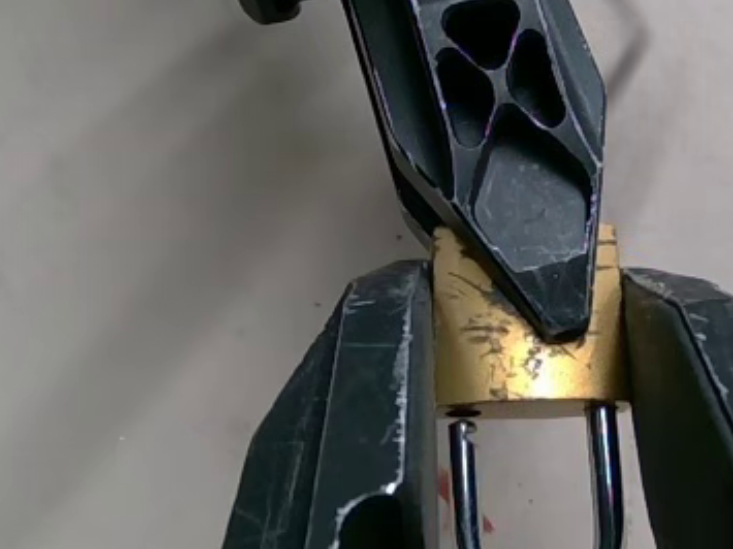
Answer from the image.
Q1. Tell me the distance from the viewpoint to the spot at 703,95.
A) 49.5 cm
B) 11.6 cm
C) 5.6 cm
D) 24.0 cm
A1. D

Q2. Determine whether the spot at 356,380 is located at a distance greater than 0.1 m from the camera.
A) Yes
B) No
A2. B

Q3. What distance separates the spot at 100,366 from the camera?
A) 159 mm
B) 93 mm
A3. A

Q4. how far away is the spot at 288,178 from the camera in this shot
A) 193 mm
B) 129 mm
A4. A

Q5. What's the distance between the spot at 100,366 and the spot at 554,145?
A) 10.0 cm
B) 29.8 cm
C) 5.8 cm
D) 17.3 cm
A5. A

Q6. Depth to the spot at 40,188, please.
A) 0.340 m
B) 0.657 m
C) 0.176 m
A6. C

